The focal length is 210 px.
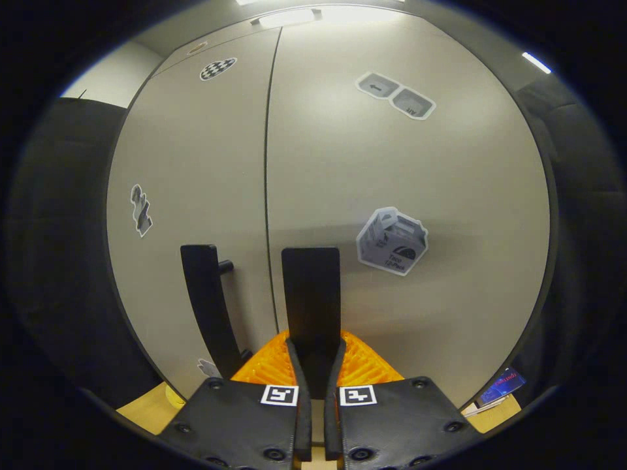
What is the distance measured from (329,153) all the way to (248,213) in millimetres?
72

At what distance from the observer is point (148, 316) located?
0.610 ft

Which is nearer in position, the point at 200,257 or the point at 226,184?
the point at 200,257

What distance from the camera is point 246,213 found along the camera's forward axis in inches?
5.61

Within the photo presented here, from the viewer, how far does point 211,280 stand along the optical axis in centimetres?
11.0

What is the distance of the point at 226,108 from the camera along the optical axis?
0.460ft

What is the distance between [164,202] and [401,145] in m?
0.202

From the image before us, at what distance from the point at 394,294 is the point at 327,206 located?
3.11 inches

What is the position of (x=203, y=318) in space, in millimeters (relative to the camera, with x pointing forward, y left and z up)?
(115, 73, -62)

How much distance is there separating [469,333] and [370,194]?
0.151 m

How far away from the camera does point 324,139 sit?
0.415ft

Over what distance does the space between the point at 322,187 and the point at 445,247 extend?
92 mm

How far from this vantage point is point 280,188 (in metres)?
0.135

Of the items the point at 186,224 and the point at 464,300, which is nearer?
the point at 464,300

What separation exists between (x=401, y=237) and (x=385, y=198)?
0.030 m

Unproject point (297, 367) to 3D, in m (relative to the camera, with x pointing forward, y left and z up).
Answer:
(0.086, 0.008, -0.075)

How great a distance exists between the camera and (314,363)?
11.2 cm

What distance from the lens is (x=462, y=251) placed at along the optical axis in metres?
0.116

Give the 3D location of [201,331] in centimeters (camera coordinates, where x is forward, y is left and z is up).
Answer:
(11.8, 7.9, -7.6)

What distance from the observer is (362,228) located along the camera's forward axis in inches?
5.02
